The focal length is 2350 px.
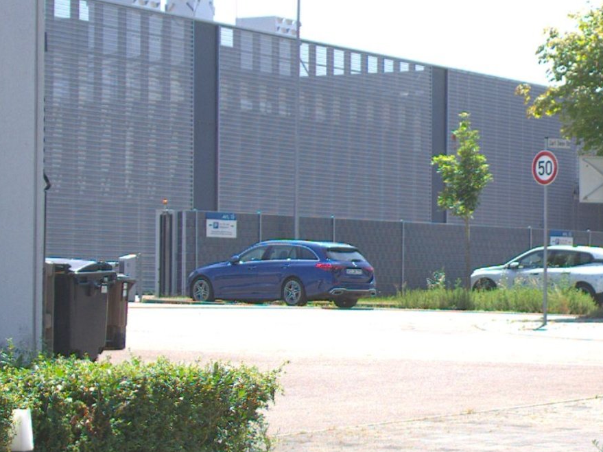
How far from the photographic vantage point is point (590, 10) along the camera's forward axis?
46.0 metres

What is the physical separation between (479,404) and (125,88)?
52.0m

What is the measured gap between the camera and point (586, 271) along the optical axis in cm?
5831

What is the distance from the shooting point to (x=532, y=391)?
2322cm

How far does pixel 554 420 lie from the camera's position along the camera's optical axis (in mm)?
19646

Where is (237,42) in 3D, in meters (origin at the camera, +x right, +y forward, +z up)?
(-2.14, 77.94, 6.03)

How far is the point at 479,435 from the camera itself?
17974 mm

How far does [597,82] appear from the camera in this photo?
44713 millimetres

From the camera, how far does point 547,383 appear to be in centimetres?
2457

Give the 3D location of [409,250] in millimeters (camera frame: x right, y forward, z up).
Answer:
(2773, 60383, -611)

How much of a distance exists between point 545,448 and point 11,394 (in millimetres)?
8621

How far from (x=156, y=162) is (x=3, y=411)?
6562 centimetres

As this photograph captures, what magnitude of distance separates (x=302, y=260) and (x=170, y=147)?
2416cm

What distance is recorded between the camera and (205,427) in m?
9.47

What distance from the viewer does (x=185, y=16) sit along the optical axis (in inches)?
2973

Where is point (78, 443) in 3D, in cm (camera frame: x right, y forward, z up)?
(-84, 886, -81)
